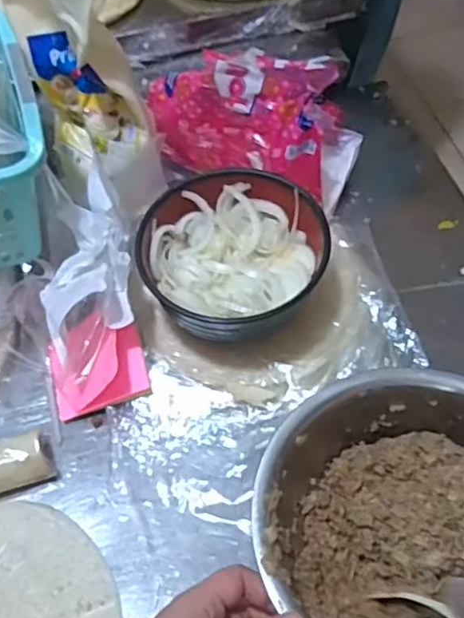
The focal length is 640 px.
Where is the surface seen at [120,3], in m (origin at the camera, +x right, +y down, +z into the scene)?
(-0.110, -0.297, 0.630)

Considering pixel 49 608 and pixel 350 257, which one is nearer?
pixel 49 608

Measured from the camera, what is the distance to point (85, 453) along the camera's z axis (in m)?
0.484

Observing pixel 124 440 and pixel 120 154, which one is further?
pixel 120 154

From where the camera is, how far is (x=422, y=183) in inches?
24.90

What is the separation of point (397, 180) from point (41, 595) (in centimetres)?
47.9

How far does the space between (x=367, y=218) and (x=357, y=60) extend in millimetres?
561

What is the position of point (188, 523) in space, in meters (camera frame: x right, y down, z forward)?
(-0.031, 0.155, 0.452)

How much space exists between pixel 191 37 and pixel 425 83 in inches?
48.59

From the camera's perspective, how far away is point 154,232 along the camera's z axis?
1.672 feet

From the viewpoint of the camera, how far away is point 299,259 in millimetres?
507

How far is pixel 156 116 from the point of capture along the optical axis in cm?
56.7

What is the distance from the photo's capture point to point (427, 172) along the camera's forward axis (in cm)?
64.0

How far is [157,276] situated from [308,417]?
0.175 meters

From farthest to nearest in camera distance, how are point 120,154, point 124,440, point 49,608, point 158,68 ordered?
point 158,68
point 120,154
point 124,440
point 49,608

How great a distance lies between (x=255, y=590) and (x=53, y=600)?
0.154m

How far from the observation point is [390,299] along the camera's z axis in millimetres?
519

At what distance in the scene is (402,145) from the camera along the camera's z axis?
66.3 cm

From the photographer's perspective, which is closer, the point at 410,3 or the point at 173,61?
the point at 173,61

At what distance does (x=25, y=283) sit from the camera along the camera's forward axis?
479mm

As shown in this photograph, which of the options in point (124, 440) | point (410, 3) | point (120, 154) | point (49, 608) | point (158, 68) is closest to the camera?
point (49, 608)

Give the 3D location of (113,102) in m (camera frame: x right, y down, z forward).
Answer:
(-0.098, -0.170, 0.530)

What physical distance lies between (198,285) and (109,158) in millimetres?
145
